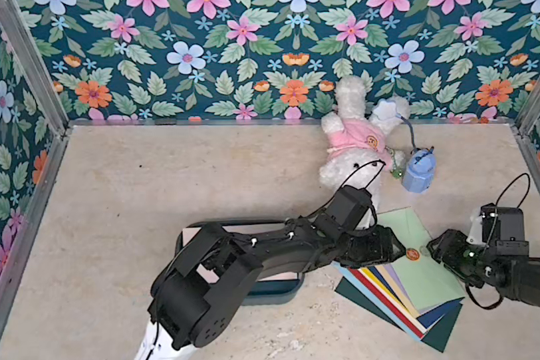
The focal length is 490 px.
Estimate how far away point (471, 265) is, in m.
0.828
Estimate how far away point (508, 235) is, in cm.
75.9
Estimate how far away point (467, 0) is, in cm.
100.8
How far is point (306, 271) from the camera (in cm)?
75.3
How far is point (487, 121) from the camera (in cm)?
125.0
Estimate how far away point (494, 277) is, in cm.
71.3
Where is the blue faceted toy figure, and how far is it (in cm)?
(421, 163), 103.4 cm
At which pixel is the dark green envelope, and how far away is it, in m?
(438, 339), 0.887 m
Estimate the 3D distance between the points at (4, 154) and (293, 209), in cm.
63.1
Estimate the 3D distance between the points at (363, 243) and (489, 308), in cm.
22.4
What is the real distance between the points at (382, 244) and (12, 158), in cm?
80.4
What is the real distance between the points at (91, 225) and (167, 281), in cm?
52.5
